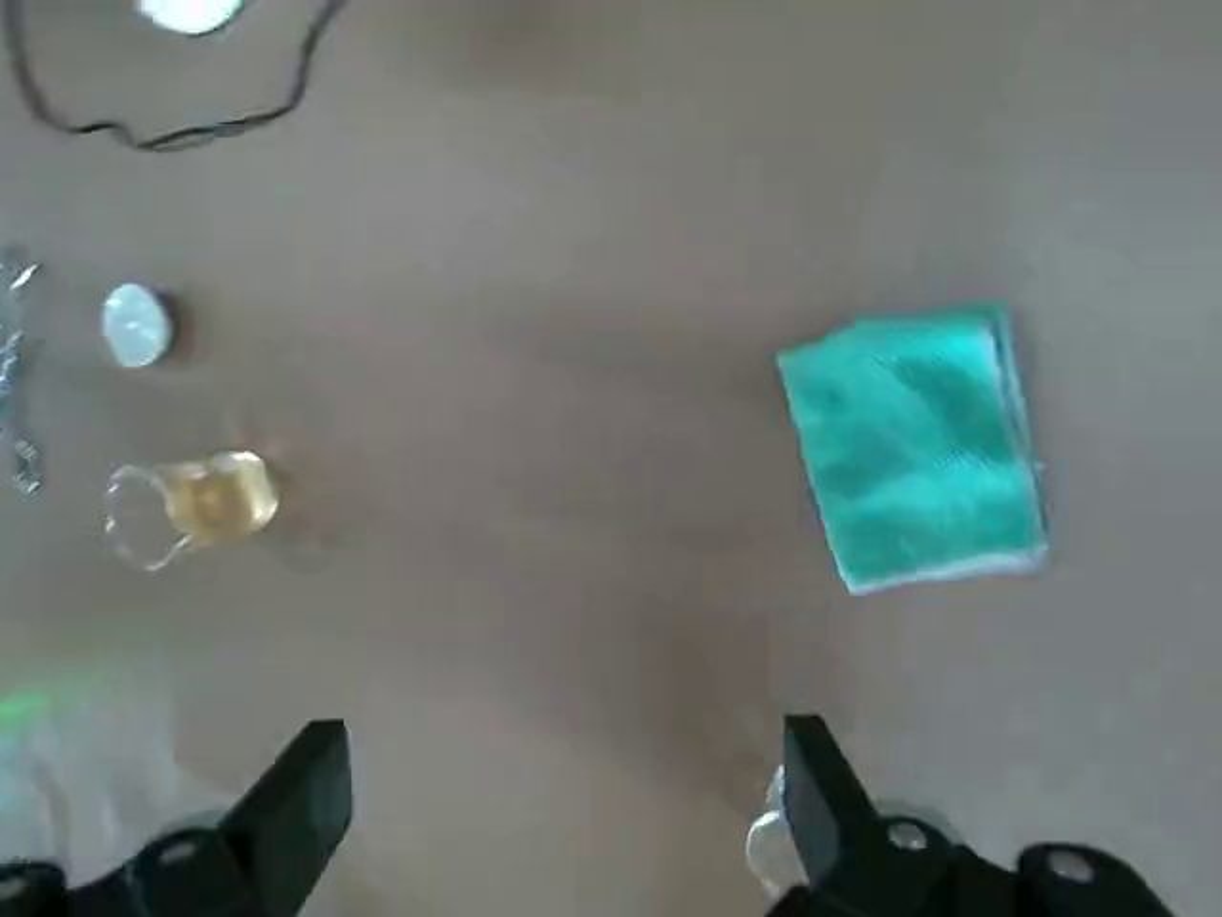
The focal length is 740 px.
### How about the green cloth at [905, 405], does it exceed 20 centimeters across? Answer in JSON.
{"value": false}

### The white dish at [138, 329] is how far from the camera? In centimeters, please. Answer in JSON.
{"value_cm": 61.4}

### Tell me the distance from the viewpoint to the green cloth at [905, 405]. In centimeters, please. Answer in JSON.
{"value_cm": 39.2}

